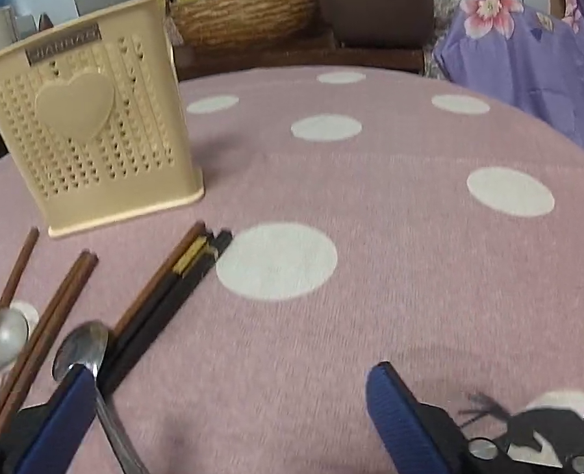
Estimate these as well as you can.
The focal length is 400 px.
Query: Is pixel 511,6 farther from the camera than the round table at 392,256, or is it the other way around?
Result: Pixel 511,6 is deeper.
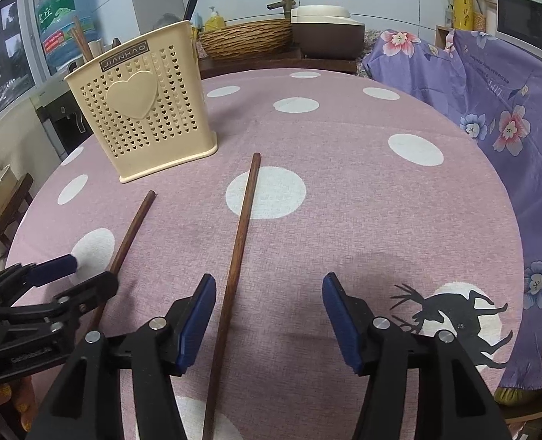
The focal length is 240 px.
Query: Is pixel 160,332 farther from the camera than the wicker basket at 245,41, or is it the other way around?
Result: The wicker basket at 245,41 is deeper.
